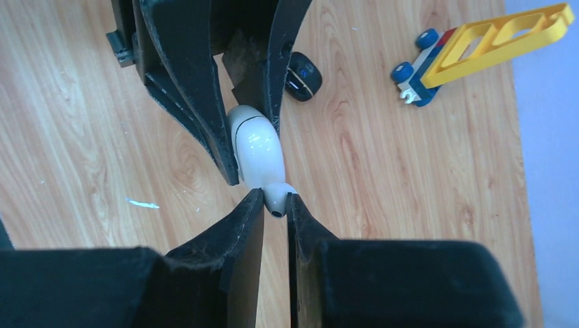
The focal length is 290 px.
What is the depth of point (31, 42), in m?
0.26
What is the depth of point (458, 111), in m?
0.45
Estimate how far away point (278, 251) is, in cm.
35.7
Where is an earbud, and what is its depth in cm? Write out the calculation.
Position in the image: (258, 152)
Opposite edges: (242, 105), (278, 217)
Size in the image = √((278 − 242)² + (217 − 105)²) = 118 px
True size ≈ 6.3 cm
Depth = focal length × true size / size in the image = 290 × 6.3 / 118 = 15.5 cm
